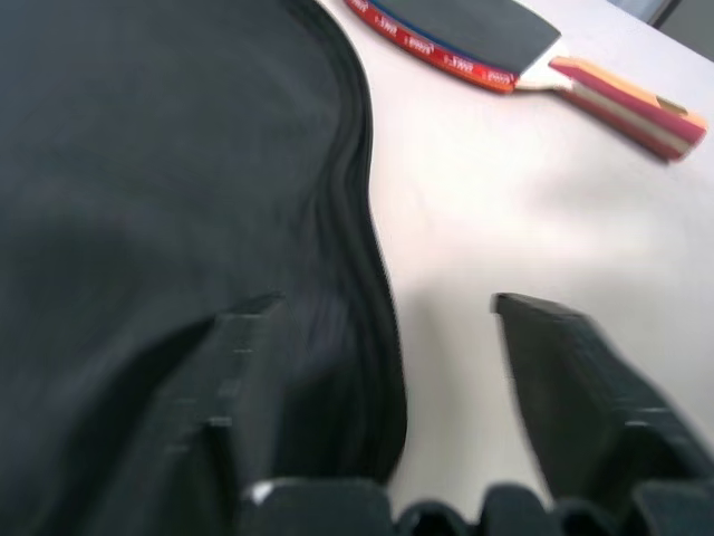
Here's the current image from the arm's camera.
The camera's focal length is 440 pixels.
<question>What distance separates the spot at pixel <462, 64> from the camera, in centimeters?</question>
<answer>24.1</answer>
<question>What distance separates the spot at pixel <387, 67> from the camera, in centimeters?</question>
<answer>24.3</answer>
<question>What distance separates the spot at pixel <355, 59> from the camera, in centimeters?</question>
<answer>21.9</answer>
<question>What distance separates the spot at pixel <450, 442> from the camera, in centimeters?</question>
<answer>11.8</answer>
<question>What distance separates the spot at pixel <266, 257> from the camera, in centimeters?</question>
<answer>13.3</answer>
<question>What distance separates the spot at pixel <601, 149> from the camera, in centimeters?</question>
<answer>26.3</answer>
